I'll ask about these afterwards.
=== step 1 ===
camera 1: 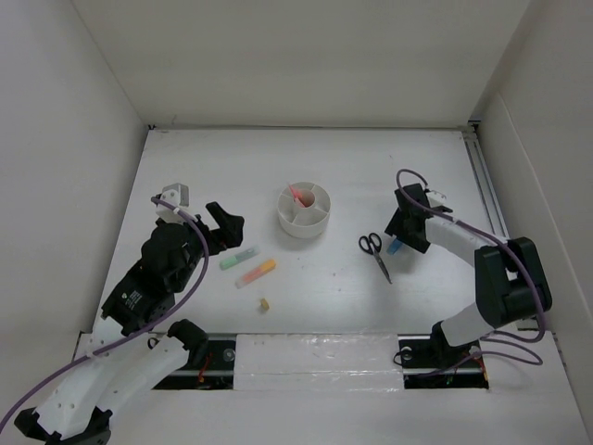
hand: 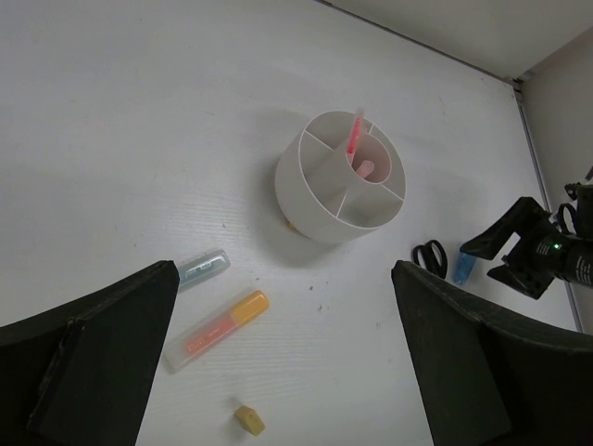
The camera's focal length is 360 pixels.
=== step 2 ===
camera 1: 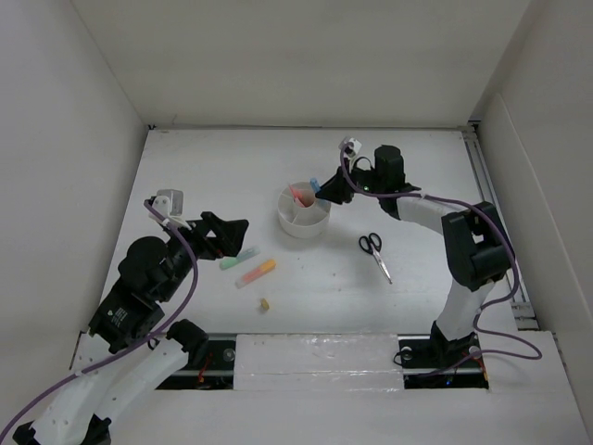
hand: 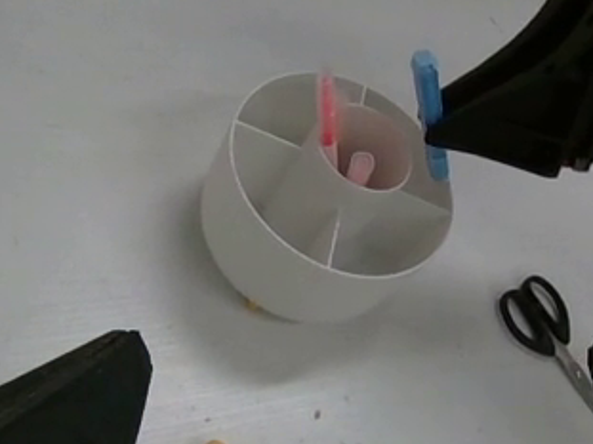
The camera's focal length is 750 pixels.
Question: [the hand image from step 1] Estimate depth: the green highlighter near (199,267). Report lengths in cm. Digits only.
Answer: 38.5

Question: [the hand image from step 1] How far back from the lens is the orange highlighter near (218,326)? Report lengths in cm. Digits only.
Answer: 37.6

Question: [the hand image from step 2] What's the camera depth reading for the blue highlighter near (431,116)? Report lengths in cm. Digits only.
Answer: 42.7

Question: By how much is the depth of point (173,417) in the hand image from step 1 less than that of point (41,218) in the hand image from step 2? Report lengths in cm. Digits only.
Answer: 12.8

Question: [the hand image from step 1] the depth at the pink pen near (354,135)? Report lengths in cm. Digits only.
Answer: 36.6

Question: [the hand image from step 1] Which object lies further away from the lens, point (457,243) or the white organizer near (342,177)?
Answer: point (457,243)

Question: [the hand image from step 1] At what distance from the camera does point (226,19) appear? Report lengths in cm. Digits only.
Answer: 51.2

